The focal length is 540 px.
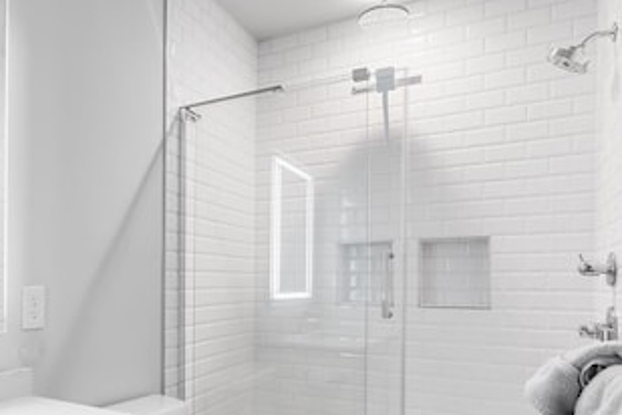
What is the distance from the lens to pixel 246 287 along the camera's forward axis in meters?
2.37

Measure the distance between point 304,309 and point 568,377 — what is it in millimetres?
1239

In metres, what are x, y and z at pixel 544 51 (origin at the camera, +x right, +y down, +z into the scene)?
(0.98, -0.66, 2.80)

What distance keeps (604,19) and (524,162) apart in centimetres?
60

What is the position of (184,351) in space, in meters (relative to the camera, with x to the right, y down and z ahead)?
(-0.54, 0.61, 2.21)

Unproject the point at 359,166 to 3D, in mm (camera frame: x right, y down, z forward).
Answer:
(166, -150, 2281)

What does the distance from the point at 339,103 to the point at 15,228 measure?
136 centimetres

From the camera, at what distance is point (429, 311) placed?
2685mm

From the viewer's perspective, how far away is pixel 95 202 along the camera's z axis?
1789 mm

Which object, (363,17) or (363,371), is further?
(363,17)

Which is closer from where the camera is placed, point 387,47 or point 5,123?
point 5,123

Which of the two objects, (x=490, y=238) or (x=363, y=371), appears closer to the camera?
(x=363, y=371)

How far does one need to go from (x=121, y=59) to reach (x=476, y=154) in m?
1.68

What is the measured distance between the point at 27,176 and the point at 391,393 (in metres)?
1.57

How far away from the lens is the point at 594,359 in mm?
1163

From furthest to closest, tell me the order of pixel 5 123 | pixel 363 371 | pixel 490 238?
pixel 490 238 → pixel 363 371 → pixel 5 123

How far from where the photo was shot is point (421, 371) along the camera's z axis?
267 cm

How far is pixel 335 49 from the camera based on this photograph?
3.13 metres

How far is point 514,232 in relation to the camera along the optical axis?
8.99ft

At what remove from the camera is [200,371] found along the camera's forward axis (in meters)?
2.25

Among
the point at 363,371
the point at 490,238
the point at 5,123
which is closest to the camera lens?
the point at 5,123

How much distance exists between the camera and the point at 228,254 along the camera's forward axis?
2.38 m

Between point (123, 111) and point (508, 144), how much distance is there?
1.76 m
